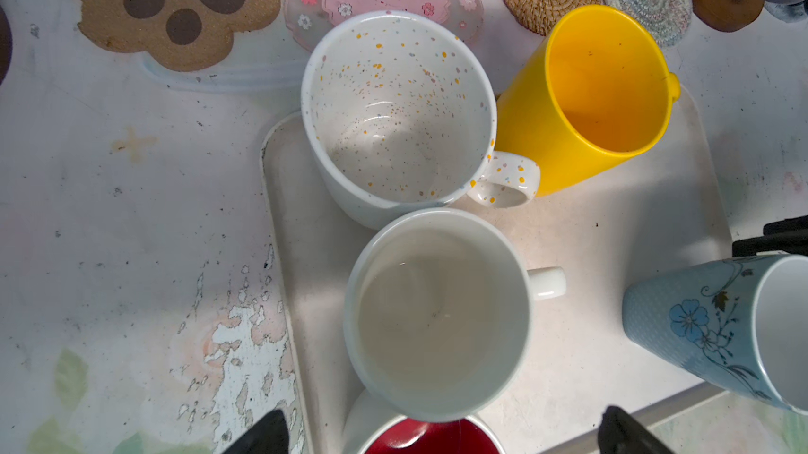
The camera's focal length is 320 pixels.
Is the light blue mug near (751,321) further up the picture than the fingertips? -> yes
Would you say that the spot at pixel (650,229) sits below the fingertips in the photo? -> no
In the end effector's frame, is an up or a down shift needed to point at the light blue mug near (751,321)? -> down
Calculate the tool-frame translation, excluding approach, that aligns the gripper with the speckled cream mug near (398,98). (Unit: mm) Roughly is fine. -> left by 30mm; up by 65mm
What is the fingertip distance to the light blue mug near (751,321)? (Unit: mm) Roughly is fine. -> 176mm
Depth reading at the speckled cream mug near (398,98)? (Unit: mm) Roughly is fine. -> 208mm
